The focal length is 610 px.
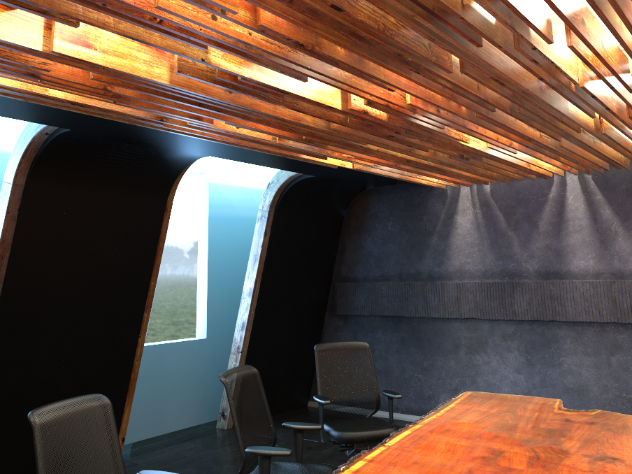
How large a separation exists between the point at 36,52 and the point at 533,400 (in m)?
4.55

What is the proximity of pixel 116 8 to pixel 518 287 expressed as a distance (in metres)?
6.29

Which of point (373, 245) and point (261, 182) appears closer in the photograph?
point (373, 245)

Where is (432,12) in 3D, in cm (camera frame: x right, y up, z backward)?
(49, 93, -246)

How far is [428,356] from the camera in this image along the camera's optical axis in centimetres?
825

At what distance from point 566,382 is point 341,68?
5462 mm

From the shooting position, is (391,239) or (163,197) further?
(391,239)

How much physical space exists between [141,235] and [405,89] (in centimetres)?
370

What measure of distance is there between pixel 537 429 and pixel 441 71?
255 cm

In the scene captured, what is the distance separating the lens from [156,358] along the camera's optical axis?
781 cm

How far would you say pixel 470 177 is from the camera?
725 cm

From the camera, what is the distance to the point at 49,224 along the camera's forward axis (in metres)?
5.48

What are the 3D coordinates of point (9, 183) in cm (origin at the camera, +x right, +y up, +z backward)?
(-262, 45, -519)

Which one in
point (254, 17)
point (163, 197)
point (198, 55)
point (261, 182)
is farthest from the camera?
point (261, 182)

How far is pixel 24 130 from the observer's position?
5.09 metres

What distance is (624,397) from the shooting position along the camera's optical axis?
6887 mm

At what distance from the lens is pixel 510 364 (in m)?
7.62

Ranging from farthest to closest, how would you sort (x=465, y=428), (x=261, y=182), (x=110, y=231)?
(x=261, y=182) > (x=110, y=231) > (x=465, y=428)

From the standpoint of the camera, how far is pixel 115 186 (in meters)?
5.90

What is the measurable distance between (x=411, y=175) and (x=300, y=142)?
2.12 m

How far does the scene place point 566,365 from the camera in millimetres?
7237

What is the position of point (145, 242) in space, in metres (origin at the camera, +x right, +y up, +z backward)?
(-1.76, -0.05, -6.36)
